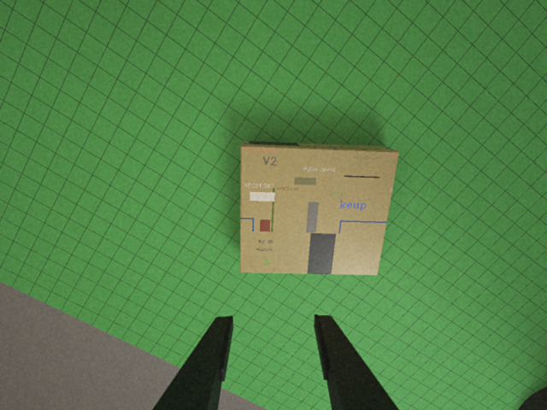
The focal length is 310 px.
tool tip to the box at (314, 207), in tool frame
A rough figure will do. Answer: Right by 1 inch; up by 1 inch; forward by 4 inches.
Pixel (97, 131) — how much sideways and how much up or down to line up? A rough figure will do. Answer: Left by 5 inches; up by 3 inches.
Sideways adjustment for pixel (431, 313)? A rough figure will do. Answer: Right by 6 inches.
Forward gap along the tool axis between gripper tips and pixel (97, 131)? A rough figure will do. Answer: 5 inches.
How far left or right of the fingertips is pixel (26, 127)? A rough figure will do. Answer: Left by 7 inches.
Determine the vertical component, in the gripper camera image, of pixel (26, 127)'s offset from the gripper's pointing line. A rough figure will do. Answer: Up by 3 inches.
